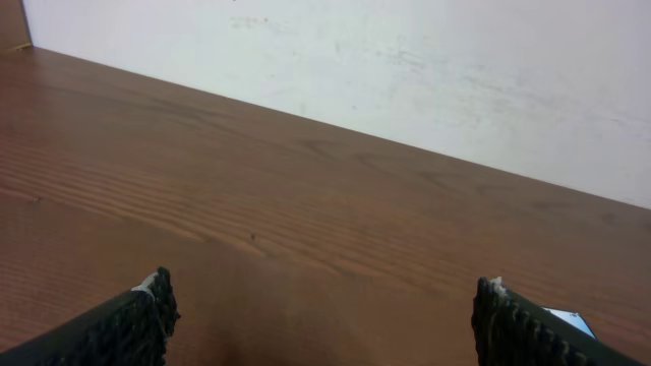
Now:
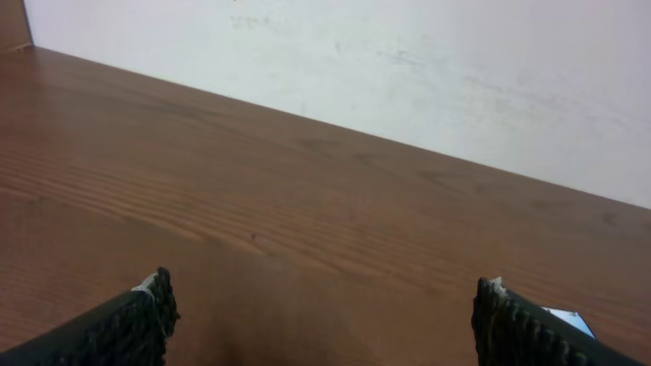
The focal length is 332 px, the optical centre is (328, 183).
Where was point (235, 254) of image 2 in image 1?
[235, 255]
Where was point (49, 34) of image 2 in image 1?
[47, 34]
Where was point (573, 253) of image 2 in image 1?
[573, 254]
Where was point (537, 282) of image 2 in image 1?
[537, 282]
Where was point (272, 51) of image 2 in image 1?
[271, 51]
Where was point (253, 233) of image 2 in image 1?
[253, 233]
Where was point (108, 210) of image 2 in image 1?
[107, 211]
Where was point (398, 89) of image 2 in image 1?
[397, 90]
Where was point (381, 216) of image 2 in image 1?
[381, 216]
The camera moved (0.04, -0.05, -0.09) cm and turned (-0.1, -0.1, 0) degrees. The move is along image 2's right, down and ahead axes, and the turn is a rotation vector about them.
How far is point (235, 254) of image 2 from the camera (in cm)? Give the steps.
Same point in image 1: (235, 255)
Lens distortion: small
With the camera's turn undone = (235, 255) rotated by (0.1, 0.1, 0) degrees = (236, 254)
Parallax in x = 236 - 235 = 1 px, too small to triangulate
Depth ≈ 30.9 cm
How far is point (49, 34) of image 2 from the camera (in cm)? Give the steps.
Same point in image 1: (47, 34)
Lens distortion: small
With the camera's turn undone = (47, 34) rotated by (0.1, 0.1, 0) degrees = (48, 34)
Parallax in x = 48 - 49 = -1 px, too small to triangulate
Depth ≈ 57.2 cm
